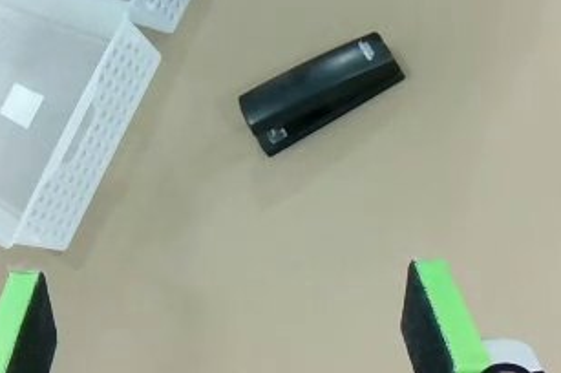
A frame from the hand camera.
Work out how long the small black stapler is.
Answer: Somewhere around 0.111 meters.
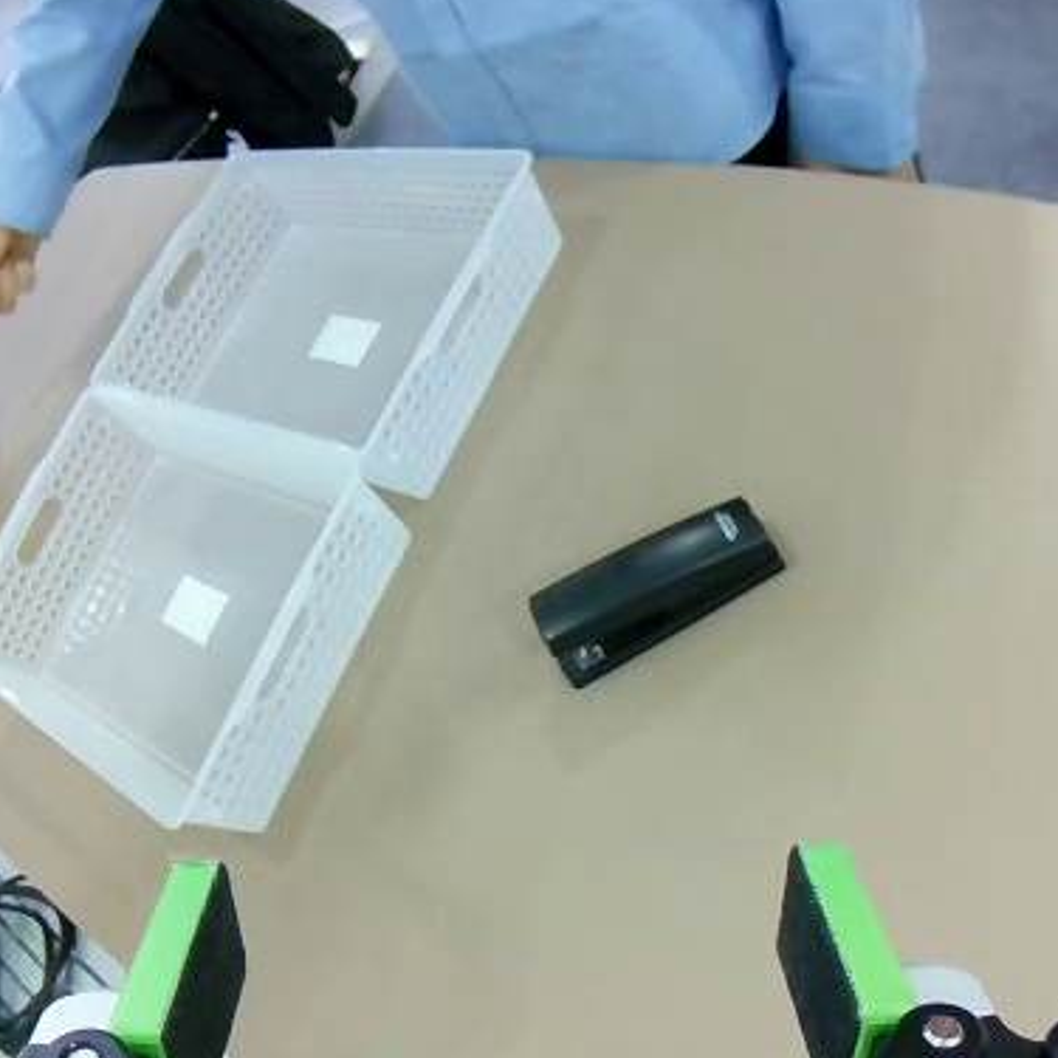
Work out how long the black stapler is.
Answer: Somewhere around 0.112 meters.
